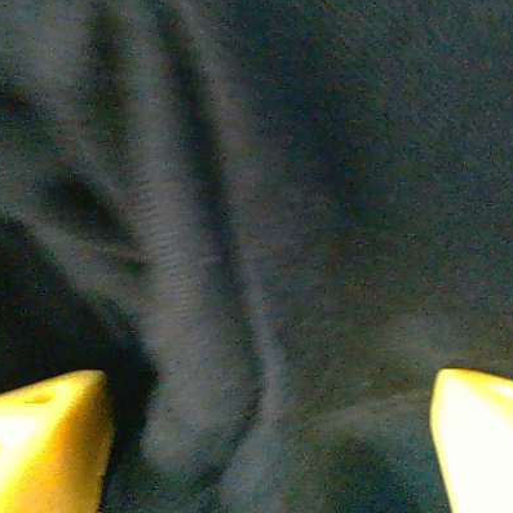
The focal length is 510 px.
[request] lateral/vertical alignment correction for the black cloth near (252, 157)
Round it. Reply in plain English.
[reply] Move 0cm to the left and 5cm up.
